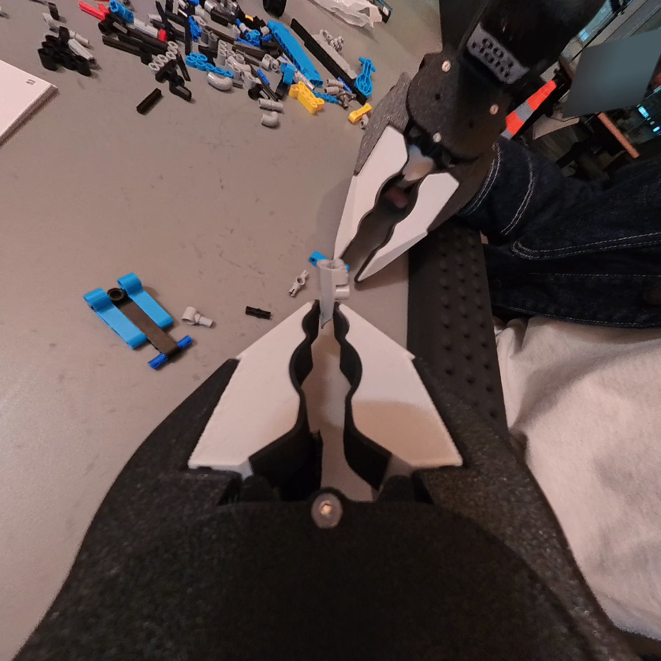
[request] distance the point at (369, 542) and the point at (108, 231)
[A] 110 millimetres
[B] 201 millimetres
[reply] [B] 201 millimetres
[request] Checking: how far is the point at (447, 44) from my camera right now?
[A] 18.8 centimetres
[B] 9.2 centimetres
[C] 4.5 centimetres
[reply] [A] 18.8 centimetres
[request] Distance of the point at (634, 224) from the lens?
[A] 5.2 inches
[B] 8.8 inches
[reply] [B] 8.8 inches
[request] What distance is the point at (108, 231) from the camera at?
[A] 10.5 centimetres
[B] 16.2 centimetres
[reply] [B] 16.2 centimetres
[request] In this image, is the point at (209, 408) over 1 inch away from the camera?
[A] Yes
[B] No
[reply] [A] Yes
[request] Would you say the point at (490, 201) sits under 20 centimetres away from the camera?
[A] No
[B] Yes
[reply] [A] No
